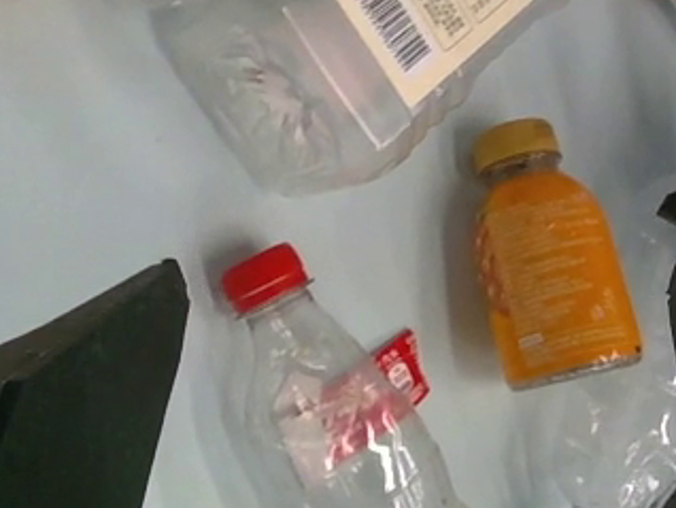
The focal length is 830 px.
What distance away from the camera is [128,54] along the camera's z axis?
309 mm

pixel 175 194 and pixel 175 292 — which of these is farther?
pixel 175 194

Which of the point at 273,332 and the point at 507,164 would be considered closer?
the point at 273,332

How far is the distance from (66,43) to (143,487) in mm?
204

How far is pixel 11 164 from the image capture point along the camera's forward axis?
286 millimetres

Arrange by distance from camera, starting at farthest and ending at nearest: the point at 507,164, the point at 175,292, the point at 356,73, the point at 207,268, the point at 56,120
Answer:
the point at 507,164, the point at 207,268, the point at 56,120, the point at 356,73, the point at 175,292

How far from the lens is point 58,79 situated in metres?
0.29

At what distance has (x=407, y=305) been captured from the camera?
0.37 meters

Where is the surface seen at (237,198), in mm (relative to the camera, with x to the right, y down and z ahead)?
(-39, -22, 329)

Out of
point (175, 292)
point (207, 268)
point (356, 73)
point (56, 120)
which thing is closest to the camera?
point (175, 292)

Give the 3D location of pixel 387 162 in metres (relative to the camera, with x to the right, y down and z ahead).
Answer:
(0.017, -0.031, 0.280)

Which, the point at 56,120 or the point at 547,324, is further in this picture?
the point at 547,324

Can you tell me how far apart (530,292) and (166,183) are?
0.15 meters

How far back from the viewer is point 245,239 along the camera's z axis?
0.33 m

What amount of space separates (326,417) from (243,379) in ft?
0.13

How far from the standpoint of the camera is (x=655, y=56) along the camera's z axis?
1.589 feet

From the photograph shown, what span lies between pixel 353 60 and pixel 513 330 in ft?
0.47

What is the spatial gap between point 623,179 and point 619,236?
34mm

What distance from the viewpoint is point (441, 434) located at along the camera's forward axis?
0.38 meters

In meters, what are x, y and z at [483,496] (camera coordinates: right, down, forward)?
(0.068, 0.112, 0.388)

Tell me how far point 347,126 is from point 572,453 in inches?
8.51

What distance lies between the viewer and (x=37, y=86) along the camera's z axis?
11.45 inches

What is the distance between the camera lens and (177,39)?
309 millimetres
